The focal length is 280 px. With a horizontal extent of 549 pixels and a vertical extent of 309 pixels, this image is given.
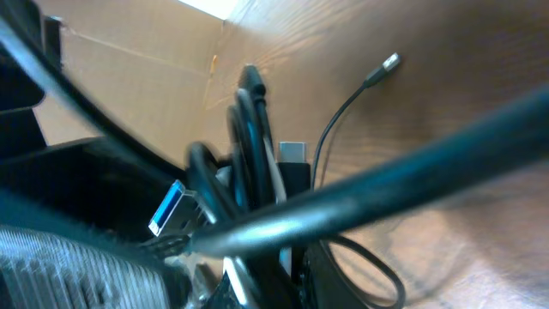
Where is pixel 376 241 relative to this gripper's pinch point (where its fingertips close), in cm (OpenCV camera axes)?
(8.2, 3.4, 12.2)

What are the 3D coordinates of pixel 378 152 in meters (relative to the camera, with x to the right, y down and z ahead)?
(0.090, -0.001, 0.234)

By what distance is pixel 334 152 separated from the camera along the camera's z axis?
285 mm

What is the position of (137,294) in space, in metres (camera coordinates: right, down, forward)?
(-0.031, 0.033, 0.064)

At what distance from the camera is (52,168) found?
0.115 m

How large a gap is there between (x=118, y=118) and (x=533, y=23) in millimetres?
931

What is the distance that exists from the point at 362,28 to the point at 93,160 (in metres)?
0.273

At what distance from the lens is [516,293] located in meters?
0.137

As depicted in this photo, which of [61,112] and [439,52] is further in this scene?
[61,112]

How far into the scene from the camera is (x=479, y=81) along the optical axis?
173mm

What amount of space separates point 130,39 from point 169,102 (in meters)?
0.223

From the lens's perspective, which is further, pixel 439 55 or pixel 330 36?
pixel 330 36

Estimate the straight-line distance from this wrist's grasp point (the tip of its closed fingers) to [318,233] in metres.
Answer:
0.043

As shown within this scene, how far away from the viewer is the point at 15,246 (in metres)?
0.066

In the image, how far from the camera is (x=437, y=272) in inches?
6.77

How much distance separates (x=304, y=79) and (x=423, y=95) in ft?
0.627

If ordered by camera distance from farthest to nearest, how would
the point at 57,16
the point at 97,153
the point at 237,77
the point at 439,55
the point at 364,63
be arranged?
the point at 57,16 → the point at 237,77 → the point at 364,63 → the point at 439,55 → the point at 97,153

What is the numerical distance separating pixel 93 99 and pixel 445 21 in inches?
35.82

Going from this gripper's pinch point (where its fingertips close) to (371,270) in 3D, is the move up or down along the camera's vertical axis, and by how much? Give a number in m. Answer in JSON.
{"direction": "down", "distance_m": 0.057}

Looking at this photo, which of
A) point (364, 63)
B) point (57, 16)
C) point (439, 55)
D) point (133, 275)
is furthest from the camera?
point (57, 16)

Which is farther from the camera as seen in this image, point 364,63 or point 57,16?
point 57,16

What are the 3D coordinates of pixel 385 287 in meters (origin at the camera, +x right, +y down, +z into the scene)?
(0.083, 0.098, 0.202)

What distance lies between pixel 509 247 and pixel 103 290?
0.181 metres

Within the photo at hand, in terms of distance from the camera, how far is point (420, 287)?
0.179m

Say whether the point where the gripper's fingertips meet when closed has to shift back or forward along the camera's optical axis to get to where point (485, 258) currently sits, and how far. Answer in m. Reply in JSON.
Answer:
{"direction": "forward", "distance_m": 0.056}

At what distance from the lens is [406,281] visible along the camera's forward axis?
189mm

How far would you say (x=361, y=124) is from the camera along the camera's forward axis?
0.258 meters
